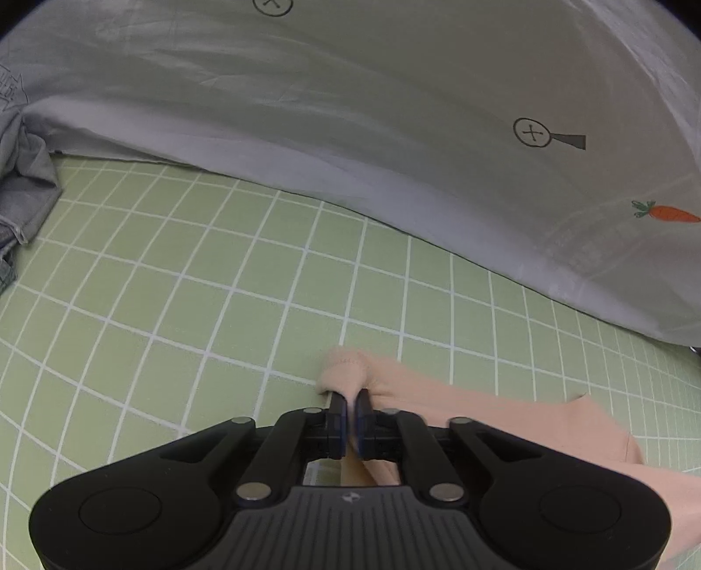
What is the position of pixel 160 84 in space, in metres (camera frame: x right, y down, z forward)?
(-0.151, -0.186, 0.174)

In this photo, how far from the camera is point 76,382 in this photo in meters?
0.149

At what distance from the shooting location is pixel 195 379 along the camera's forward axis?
0.174 meters

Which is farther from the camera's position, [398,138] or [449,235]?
[449,235]

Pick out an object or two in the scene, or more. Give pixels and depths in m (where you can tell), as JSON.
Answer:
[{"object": "green checked sheet", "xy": [175, 284], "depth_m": 0.199}, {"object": "peach garment", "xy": [482, 412]}]

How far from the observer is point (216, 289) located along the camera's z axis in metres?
0.204

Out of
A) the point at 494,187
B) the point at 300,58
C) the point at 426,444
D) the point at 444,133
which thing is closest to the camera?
the point at 426,444

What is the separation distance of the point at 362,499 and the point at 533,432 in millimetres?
201

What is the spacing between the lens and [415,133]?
19.2cm

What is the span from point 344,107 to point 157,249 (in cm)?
16.6

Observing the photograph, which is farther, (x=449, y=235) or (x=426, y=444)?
(x=449, y=235)

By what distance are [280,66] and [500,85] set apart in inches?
5.44

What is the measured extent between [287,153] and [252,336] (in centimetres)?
14.5

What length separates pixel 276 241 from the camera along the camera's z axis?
0.234 metres

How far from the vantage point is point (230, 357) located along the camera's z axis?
18.6cm

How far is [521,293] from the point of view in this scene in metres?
0.272

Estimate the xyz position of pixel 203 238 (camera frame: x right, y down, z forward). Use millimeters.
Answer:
(-110, -62, 221)

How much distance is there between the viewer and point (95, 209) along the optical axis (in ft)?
0.687
